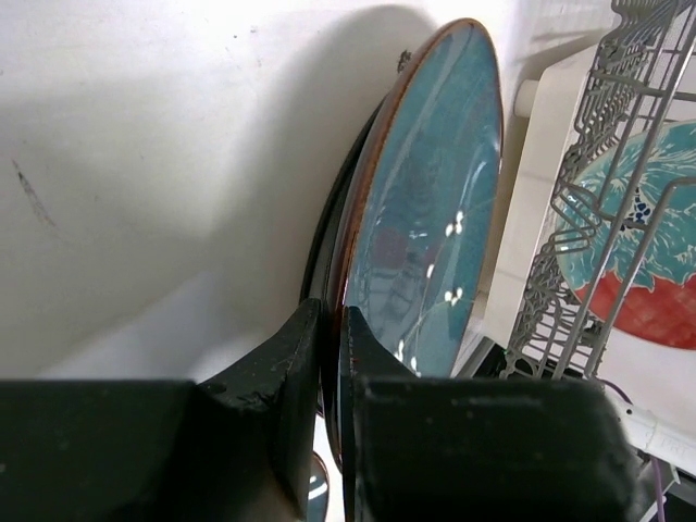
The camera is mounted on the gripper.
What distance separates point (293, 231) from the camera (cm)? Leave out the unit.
17.9
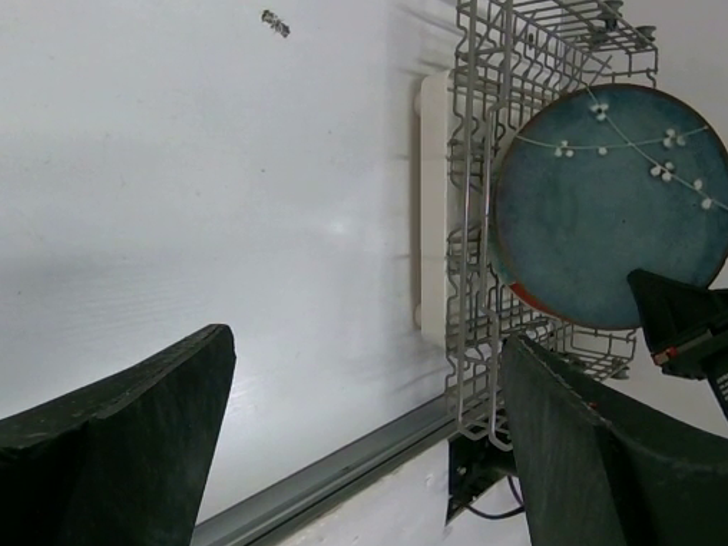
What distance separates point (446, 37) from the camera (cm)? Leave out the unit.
62.2
